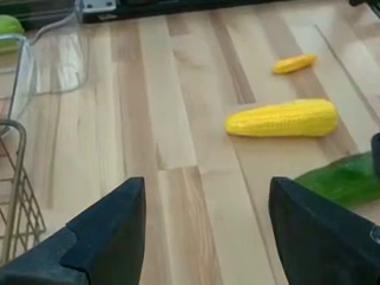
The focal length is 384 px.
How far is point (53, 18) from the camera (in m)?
0.61
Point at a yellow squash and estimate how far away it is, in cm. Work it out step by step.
Pixel: (281, 117)
Edges: (226, 118), (339, 118)
Apparent span = 339 - 226 = 113 px
Physical span ~ 12.1 cm
Depth = focal length * physical span / apparent span = 384 * 12.1 / 113 = 41.1 cm
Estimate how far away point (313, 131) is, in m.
0.42
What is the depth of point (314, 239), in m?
0.08
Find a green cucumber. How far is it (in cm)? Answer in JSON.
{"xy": [346, 180], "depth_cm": 35.5}
